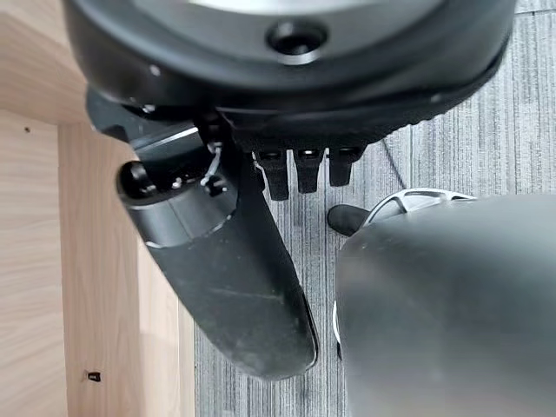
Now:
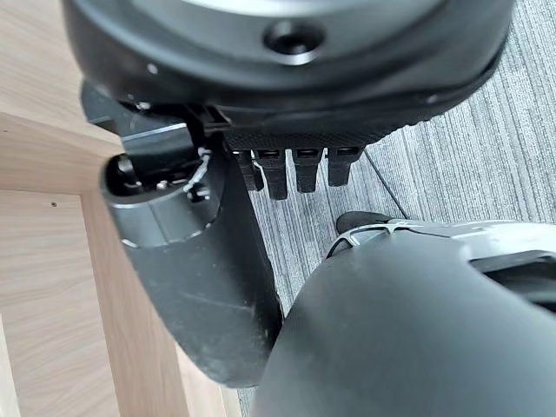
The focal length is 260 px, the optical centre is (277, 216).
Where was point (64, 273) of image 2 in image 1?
[28, 207]
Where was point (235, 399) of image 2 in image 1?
[190, 365]
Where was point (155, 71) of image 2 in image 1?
on the gripper
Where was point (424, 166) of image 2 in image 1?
[421, 175]
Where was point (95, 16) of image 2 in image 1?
on the gripper
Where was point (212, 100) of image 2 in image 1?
on the gripper
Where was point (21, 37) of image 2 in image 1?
out of view
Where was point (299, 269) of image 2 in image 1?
hidden
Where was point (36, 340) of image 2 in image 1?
out of view
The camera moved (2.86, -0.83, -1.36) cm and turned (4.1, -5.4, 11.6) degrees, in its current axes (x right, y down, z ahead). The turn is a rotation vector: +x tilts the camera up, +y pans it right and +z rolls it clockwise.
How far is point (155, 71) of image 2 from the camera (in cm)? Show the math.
Match in image 1: it moves with the camera, so can't triangulate
Depth by eye ≈ 4.5 cm
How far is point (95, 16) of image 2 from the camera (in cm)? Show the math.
Match in image 1: it moves with the camera, so can't triangulate
Depth by eye ≈ 4.2 cm
